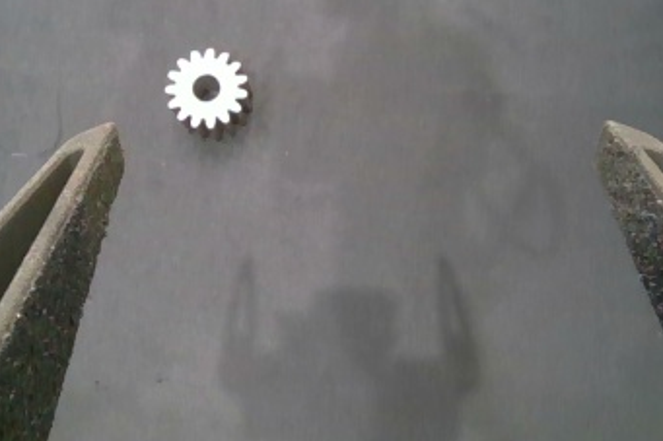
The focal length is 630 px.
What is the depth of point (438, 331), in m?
0.320
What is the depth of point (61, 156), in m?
0.110
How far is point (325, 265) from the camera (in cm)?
32.8
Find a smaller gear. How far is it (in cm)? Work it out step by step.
Pixel: (210, 96)
Edges: (188, 58), (230, 129)
Apparent span = sqrt((230 - 188)^2 + (129 - 58)^2) = 82 px
Physical span ≈ 4.2 cm
Depth = focal length * physical span / apparent span = 630 * 4.2 / 82 = 32.3 cm
